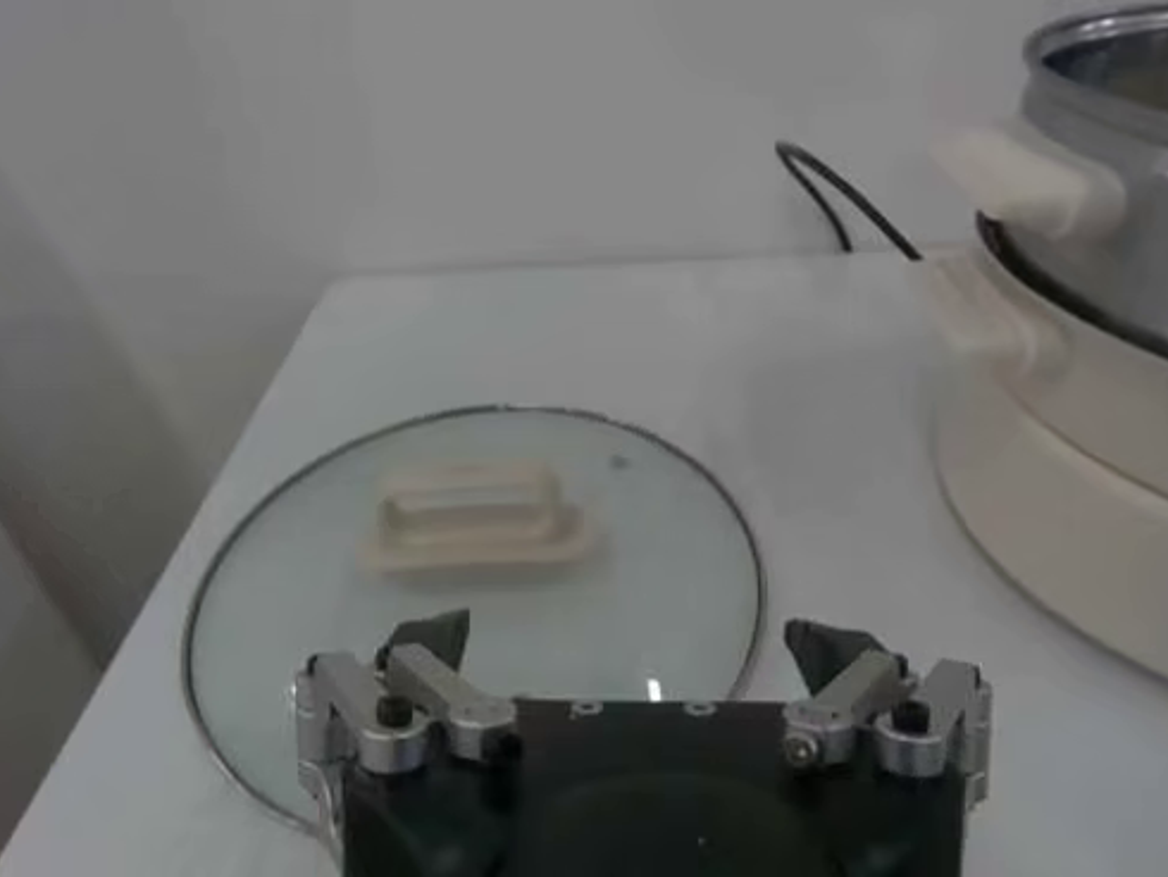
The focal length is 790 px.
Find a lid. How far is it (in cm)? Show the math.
Pixel: (532, 515)
Opposite edges: (185, 676), (734, 508)
Apparent size = sqrt((734 - 185)**2 + (676 - 508)**2) = 574 px
True size ~ 28.4 cm
Depth = focal length * true size / apparent size = 790 * 28.4 / 574 = 39.1 cm
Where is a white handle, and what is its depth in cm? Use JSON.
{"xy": [1038, 187], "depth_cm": 28.2}
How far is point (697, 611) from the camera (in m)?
0.375
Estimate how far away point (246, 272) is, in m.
0.674
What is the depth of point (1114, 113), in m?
0.274
